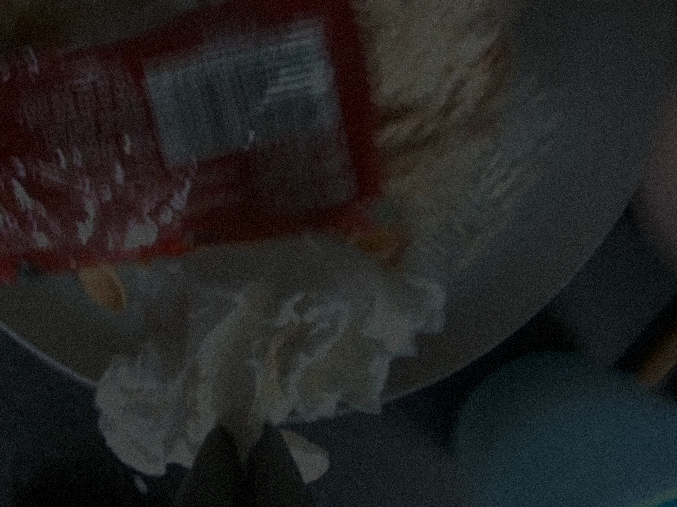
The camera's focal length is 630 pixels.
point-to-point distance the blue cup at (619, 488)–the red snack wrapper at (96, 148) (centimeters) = 12.1
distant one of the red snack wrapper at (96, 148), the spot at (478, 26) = spot at (478, 26)
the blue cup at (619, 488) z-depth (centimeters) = 13.5
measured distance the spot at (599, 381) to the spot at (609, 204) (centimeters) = 5.0
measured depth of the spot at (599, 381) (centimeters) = 18.8
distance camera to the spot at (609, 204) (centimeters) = 17.6
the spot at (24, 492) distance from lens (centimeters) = 18.2
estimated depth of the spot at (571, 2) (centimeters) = 16.7
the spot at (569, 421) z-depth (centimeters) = 16.7
